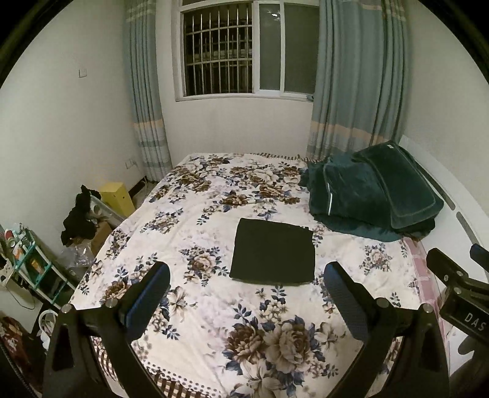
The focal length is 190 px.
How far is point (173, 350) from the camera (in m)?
0.442
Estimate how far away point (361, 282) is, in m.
0.634
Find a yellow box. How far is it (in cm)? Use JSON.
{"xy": [118, 196], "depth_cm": 143.2}
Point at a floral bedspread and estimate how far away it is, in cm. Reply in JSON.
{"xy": [214, 306], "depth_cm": 58.8}
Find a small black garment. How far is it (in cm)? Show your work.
Pixel: (273, 253)
Edge pixels: (233, 248), (315, 260)
Span in pixels = sqrt((315 - 233)^2 + (260 - 248)^2) = 83 px
Actual span: about 31.5 cm
Distance from the camera = focal length * actual span / span in pixels = 190 * 31.5 / 83 = 72.1 cm
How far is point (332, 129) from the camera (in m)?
1.360
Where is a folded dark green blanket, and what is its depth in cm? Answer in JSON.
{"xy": [373, 193], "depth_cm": 82.4}
